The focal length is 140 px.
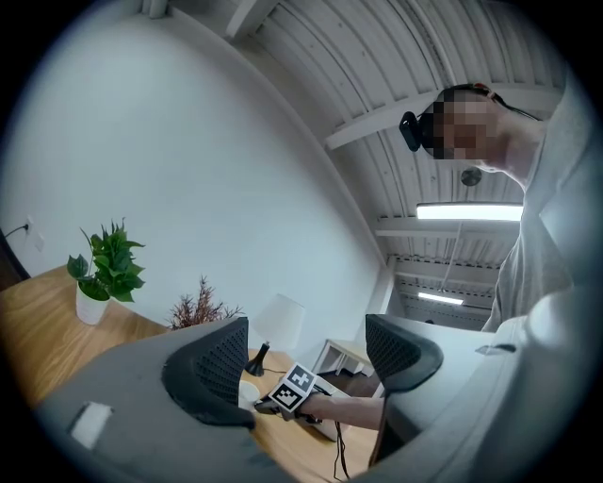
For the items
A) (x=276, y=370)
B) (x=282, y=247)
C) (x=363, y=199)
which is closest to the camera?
(x=276, y=370)

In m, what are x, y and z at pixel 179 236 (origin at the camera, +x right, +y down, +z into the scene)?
(-0.826, -0.037, 0.774)

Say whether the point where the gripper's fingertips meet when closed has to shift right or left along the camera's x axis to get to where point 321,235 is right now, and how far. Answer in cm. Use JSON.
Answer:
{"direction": "right", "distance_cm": 20.2}

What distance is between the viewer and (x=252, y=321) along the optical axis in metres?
0.531

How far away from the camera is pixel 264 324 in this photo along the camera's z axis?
49.6 centimetres

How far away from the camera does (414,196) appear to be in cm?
162.1

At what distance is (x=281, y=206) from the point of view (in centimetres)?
125.8

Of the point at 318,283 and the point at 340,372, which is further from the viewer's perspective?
the point at 340,372

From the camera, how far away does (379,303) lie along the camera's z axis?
2.448 m

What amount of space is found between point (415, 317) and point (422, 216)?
3.984 meters

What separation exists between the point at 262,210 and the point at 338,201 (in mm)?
1044

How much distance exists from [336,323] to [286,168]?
2099 millimetres

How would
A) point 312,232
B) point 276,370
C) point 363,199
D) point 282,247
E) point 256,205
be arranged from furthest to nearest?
point 363,199 > point 312,232 > point 282,247 > point 256,205 > point 276,370

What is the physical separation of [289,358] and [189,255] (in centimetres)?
95.7

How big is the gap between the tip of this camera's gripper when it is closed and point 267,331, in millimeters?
485

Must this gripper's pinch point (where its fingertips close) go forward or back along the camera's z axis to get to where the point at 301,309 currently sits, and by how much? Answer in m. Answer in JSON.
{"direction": "forward", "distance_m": 0.452}

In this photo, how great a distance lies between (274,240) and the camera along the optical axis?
4.057ft

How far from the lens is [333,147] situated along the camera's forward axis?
4.650 feet

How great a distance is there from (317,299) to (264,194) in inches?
49.91

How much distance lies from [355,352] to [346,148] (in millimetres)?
2653

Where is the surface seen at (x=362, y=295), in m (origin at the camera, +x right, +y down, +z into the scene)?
(1.037, 0.949, 2.306)

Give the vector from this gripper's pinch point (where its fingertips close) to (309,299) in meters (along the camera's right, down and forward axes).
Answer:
(0.062, 0.593, 1.413)

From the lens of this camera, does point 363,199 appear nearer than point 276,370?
No

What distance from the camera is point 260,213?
1.140 metres

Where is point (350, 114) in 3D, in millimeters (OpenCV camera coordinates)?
(509, -1386, 1201)

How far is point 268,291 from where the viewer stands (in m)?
1.209

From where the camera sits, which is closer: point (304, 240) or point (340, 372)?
point (304, 240)
